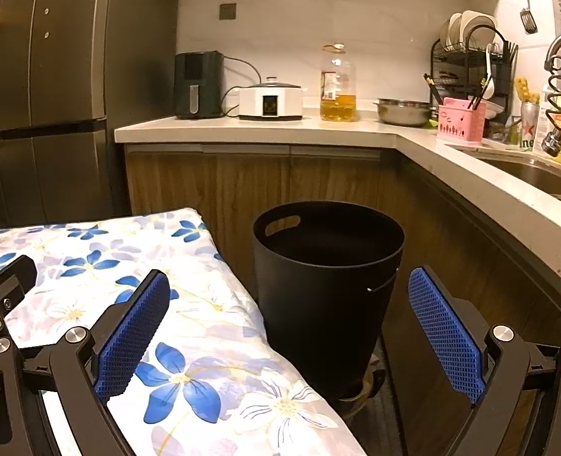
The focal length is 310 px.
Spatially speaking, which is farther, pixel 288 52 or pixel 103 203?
pixel 288 52

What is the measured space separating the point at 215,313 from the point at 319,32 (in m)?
1.379

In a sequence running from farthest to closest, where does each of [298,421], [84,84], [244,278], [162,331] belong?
[244,278] → [84,84] → [162,331] → [298,421]

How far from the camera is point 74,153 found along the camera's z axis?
0.873 m

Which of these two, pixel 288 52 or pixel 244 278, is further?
pixel 288 52

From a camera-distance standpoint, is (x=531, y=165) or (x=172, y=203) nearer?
(x=531, y=165)

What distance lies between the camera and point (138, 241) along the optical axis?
21.28 inches

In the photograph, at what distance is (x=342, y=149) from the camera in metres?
0.930

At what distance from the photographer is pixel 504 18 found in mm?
804

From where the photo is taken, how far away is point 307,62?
1305 millimetres

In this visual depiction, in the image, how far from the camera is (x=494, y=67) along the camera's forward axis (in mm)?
866

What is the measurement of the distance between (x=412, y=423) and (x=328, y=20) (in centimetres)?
162.9

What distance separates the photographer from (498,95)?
917 mm

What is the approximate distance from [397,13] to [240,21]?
797 millimetres

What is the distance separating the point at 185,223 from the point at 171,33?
116.4 cm

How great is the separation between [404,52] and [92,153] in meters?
1.454

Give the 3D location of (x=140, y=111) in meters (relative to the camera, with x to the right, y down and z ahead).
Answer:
(-0.591, -0.468, 1.101)

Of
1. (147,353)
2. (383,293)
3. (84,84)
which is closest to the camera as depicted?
(147,353)

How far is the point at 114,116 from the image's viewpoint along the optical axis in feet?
3.073

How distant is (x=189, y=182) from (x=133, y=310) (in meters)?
0.990

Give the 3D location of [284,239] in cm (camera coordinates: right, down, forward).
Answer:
(0.8, 2.0, 54.2)

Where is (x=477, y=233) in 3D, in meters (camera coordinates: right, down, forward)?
(0.340, 0.021, 0.449)

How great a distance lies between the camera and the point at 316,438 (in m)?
0.228
